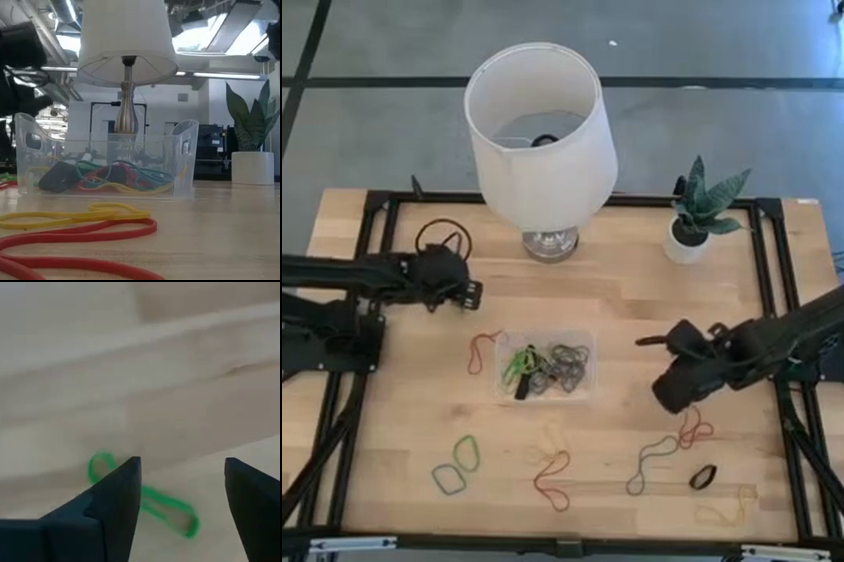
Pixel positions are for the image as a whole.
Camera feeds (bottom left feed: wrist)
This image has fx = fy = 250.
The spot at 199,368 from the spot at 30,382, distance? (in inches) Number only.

4.2

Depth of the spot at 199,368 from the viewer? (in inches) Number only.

6.6

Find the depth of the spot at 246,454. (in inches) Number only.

6.3

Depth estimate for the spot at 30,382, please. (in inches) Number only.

6.1

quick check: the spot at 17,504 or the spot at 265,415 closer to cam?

spot at 17,504

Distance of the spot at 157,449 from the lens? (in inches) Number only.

6.1

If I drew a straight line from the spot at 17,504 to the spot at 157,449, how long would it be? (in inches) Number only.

3.4

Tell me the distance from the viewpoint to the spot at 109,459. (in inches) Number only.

6.0

